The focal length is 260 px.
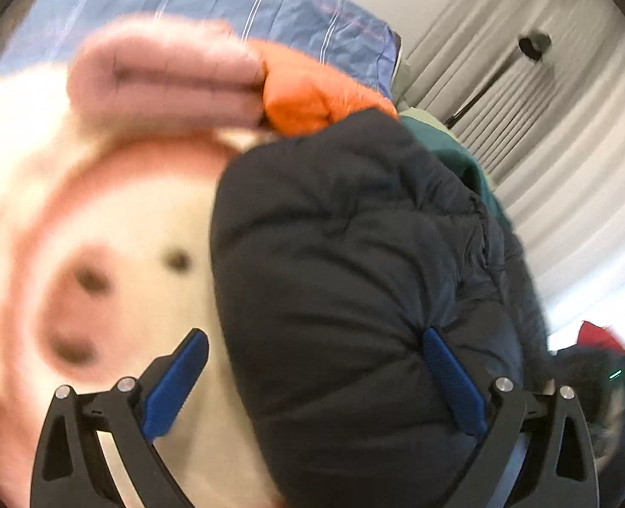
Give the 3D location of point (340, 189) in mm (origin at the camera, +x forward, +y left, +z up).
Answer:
(123, -14, 31)

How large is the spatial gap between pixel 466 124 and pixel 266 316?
1.315 metres

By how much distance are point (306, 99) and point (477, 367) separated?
0.868 ft

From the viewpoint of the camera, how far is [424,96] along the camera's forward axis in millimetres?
1141

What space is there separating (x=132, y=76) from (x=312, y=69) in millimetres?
204

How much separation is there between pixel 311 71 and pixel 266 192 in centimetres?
23.0

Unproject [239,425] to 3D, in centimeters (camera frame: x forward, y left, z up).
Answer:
(10.9, 3.7, -8.7)

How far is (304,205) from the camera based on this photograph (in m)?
0.117

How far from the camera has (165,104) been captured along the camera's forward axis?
0.186m

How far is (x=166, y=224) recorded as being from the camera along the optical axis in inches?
6.12

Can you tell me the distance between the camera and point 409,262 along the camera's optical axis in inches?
4.53

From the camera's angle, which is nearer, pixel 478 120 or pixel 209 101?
pixel 209 101

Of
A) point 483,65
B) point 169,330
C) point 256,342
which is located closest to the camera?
point 256,342

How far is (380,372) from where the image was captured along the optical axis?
0.297 ft

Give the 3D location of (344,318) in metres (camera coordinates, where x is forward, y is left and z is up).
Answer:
(0.096, -0.012, -0.024)

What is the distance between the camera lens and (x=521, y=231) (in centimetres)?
86.0

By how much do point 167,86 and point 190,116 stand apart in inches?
1.61

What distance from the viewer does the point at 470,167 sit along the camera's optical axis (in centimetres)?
30.7

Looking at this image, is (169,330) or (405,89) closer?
(169,330)

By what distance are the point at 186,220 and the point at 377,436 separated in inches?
6.58

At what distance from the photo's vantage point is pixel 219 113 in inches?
8.99

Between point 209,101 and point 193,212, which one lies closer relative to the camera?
point 193,212

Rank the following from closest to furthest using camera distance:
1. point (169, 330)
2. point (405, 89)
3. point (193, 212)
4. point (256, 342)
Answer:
1. point (256, 342)
2. point (169, 330)
3. point (193, 212)
4. point (405, 89)
